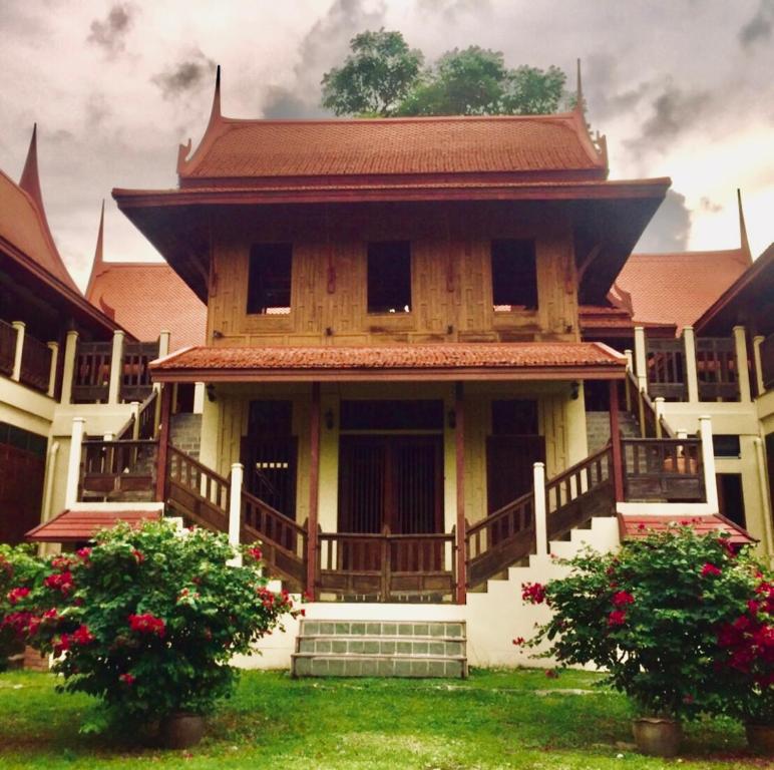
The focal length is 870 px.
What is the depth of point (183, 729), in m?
6.902
